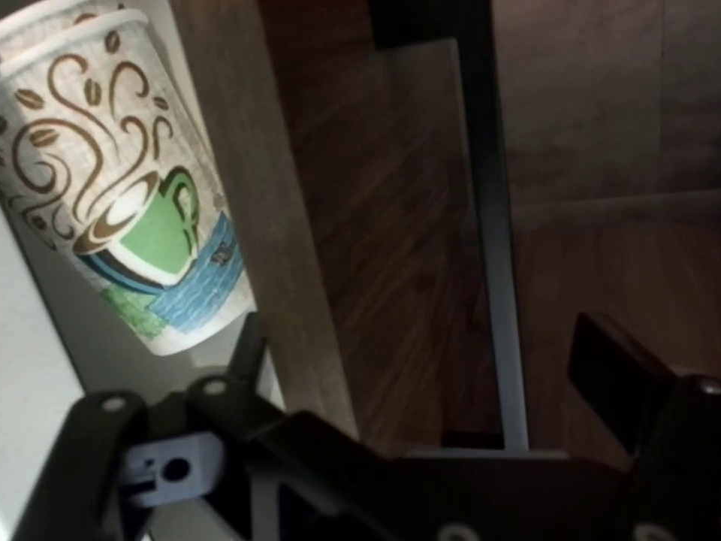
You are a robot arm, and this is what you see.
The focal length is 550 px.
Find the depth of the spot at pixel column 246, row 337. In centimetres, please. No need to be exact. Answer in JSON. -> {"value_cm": 14}
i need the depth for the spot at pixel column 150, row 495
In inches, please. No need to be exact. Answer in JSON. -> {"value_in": 4}
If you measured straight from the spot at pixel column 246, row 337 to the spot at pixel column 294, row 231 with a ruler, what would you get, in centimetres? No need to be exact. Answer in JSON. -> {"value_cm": 3}
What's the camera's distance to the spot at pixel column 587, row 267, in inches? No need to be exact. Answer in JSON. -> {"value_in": 28}
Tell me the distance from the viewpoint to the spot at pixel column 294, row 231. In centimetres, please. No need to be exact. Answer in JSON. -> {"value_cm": 13}
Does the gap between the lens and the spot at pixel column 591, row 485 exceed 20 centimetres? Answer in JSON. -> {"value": false}
